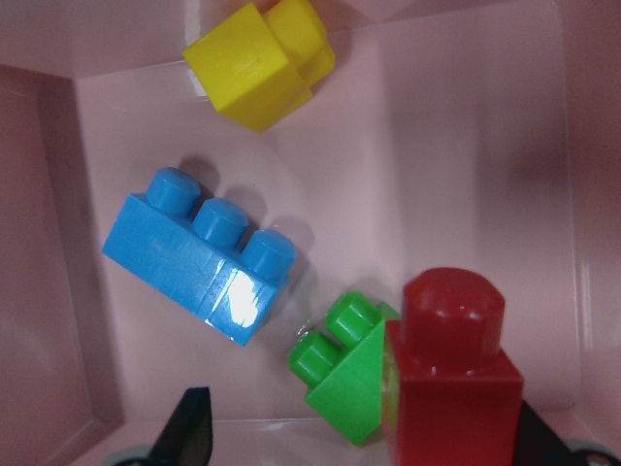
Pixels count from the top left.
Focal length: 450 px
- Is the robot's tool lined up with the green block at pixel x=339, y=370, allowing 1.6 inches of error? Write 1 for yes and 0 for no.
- 1
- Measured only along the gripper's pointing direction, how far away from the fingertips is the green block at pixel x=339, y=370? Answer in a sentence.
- That'd be 2.9 inches.
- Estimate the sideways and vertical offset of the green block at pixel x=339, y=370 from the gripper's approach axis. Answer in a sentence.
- It's 0.1 inches right and 0.9 inches down.
